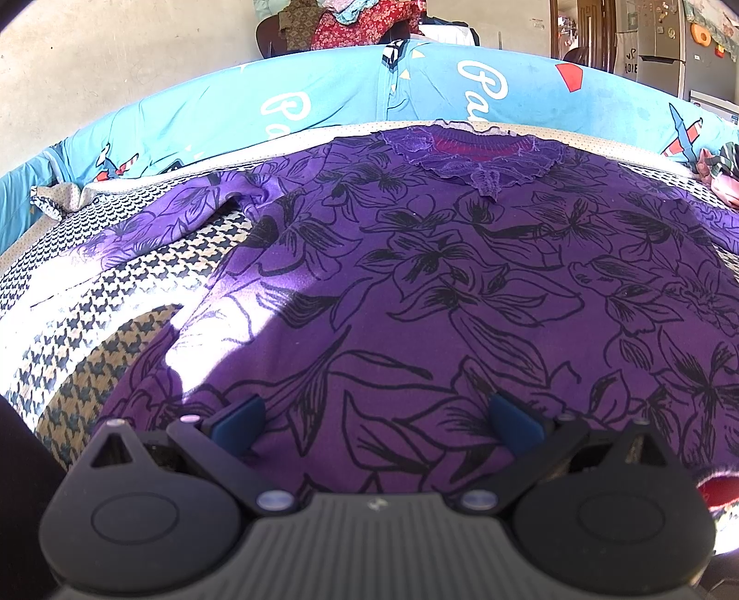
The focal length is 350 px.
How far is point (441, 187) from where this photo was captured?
34.0 centimetres

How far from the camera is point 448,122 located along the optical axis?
0.446 m

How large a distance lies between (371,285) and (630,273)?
0.201m

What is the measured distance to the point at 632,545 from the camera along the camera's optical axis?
35 millimetres

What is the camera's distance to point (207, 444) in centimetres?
7.4

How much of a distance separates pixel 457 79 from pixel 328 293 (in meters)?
0.466

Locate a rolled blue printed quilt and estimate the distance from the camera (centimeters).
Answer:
(323,92), 48.1 centimeters

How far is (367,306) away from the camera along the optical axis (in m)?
0.203

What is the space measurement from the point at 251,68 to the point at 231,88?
5.0 cm

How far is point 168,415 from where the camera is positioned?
14.7 centimetres

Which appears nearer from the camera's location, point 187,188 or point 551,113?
point 187,188

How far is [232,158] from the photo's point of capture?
0.503m

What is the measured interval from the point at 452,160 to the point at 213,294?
31.9 centimetres

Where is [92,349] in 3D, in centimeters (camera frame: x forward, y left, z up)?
(19.9, 21.3, -3.4)

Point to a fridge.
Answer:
[660,40]

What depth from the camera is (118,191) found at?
0.516m

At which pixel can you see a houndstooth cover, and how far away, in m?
[137,286], 0.263 m

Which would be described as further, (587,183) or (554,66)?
(554,66)

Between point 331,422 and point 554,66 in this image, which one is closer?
point 331,422

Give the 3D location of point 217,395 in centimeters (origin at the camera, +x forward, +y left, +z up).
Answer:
(15.6, 7.6, -4.7)
